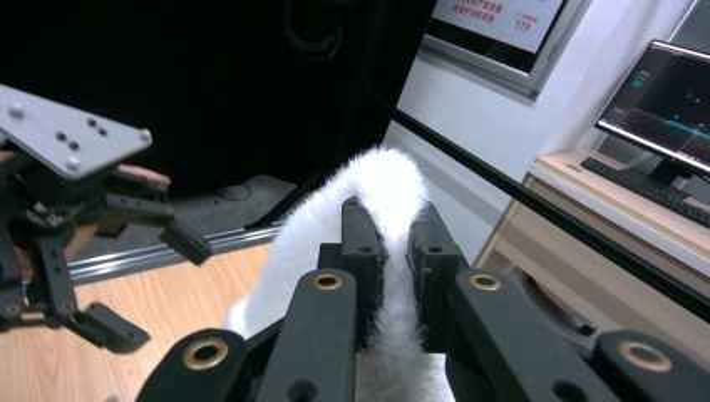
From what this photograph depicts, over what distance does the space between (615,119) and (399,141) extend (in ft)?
2.888

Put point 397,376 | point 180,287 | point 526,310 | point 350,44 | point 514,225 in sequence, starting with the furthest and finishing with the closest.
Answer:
point 350,44
point 514,225
point 180,287
point 397,376
point 526,310

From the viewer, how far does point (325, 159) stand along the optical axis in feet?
5.497

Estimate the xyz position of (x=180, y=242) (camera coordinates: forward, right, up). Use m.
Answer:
(0.281, -0.135, -0.032)

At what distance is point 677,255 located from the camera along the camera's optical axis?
3.373ft

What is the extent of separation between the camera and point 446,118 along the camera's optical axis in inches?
60.20

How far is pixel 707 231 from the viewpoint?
1124 mm

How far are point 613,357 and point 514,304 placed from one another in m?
0.015

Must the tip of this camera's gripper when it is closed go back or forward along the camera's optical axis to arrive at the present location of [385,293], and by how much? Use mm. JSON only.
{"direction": "back", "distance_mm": 24}

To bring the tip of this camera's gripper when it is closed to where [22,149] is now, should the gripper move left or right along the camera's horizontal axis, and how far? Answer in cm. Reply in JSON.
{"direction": "left", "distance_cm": 17.8}

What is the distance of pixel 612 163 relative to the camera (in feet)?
4.973

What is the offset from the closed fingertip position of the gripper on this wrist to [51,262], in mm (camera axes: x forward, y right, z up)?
(90, -178, -28)

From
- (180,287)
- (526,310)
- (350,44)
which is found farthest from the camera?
(350,44)

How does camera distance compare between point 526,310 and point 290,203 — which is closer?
point 526,310

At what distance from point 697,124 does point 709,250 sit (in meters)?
0.536

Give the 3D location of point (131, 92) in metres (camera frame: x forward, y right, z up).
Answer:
(1.219, -0.752, 0.363)

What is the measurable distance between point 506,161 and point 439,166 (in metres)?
0.307

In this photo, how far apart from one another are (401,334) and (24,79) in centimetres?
139.3

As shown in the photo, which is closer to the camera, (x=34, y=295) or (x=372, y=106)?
(x=34, y=295)

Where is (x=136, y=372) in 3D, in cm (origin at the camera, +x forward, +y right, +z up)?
(44.6, -26.9, -21.3)

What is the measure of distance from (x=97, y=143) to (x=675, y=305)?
4.814 feet

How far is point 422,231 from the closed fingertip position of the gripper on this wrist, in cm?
2.3

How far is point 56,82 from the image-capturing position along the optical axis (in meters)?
1.075

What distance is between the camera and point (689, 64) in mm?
1260

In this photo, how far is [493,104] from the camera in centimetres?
136.7

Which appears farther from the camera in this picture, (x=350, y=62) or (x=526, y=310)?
(x=350, y=62)

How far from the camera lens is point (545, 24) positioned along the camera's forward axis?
3.838 feet
